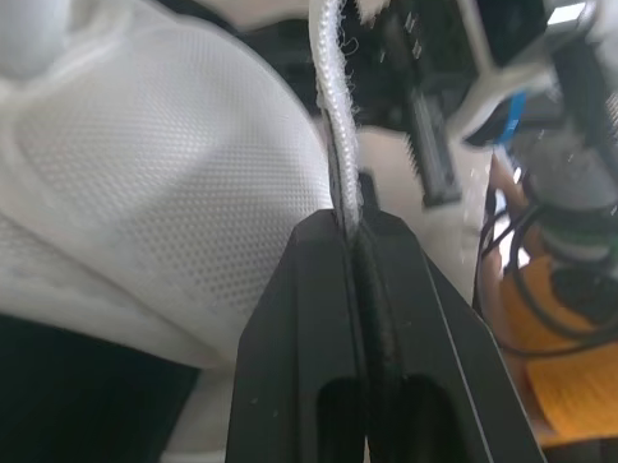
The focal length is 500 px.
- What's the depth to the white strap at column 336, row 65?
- 7.8 cm
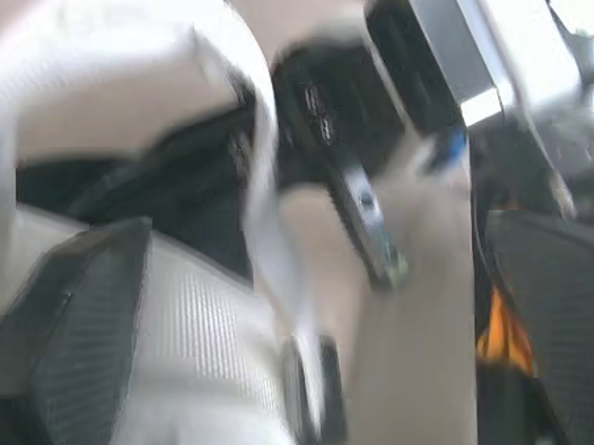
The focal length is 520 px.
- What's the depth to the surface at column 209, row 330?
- 10.6 cm
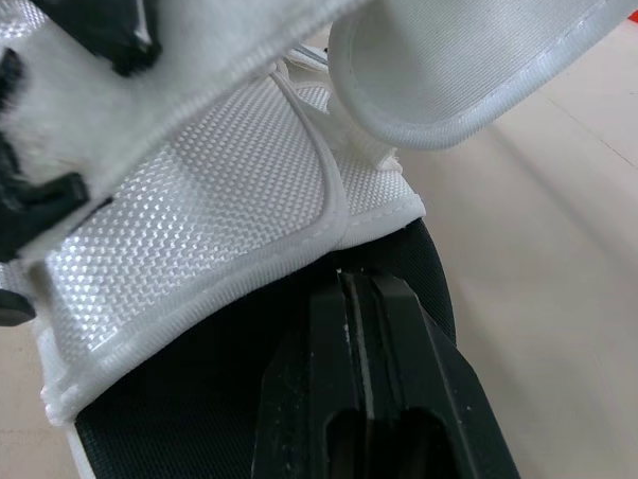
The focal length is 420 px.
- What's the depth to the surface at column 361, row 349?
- 6.3 cm
